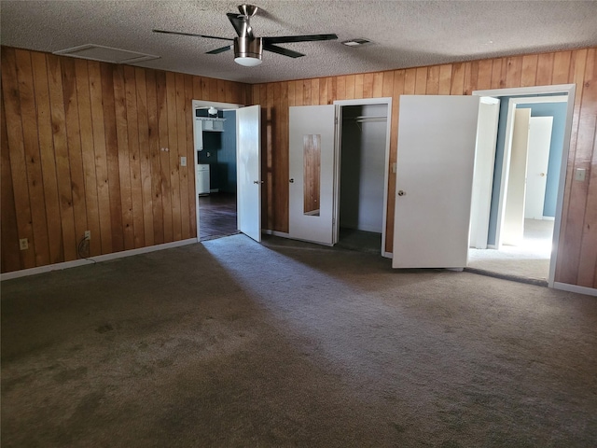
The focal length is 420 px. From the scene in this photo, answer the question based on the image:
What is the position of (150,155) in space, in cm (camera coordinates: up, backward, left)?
(87, -531, 189)

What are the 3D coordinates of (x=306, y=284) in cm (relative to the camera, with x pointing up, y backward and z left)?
(-62, -428, -8)

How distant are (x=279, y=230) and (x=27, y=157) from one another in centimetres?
348

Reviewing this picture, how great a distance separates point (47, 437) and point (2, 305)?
213cm

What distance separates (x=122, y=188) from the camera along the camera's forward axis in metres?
5.09

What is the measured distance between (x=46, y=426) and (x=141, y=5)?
260 cm

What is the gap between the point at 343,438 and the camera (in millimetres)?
2037

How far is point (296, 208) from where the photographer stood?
20.5 ft

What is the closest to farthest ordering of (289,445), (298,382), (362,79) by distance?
(289,445)
(298,382)
(362,79)

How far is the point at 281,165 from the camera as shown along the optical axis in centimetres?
636

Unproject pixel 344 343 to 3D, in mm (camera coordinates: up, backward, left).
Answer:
(-863, -2996, -332)

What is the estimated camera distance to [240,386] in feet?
8.06

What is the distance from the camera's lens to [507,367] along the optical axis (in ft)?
8.88

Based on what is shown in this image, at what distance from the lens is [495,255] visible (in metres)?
5.43

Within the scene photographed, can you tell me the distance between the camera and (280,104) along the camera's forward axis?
6191 mm

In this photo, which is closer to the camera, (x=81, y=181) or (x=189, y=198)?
(x=81, y=181)

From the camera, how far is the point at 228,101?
614 cm

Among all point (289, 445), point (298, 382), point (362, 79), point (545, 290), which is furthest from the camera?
point (362, 79)

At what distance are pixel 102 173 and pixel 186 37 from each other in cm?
208

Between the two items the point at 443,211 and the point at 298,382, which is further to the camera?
the point at 443,211

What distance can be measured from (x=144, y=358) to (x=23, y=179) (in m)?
2.67

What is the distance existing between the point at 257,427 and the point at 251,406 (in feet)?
0.60

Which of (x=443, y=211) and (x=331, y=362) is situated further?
(x=443, y=211)
